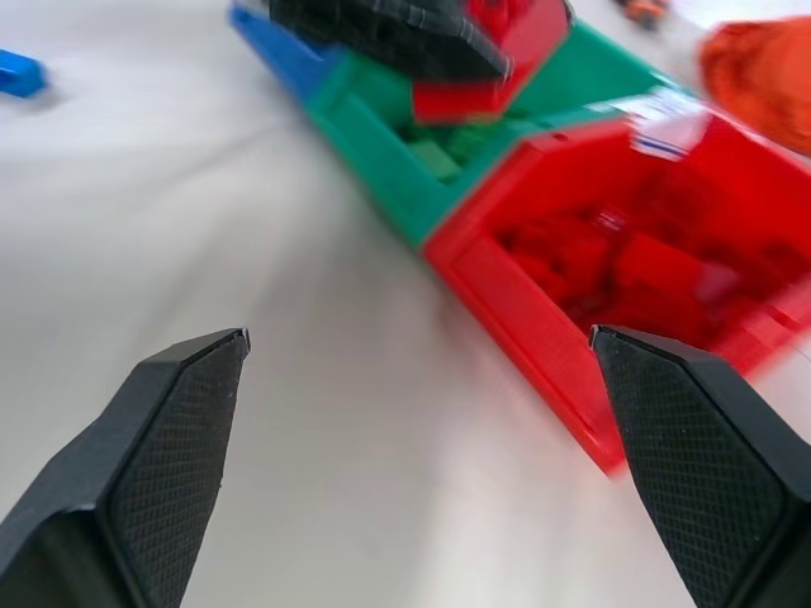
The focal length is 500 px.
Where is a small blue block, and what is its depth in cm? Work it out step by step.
Location: (20, 71)
Endpoints: (24, 55), (24, 98)
Apparent span = 98 - 55 = 43 px
Real span ≈ 2.4 cm
Depth = focal length * real span / apparent span = 500 * 2.4 / 43 = 27.9 cm
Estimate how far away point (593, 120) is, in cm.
22.2
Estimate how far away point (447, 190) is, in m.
0.216
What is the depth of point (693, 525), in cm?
6.9
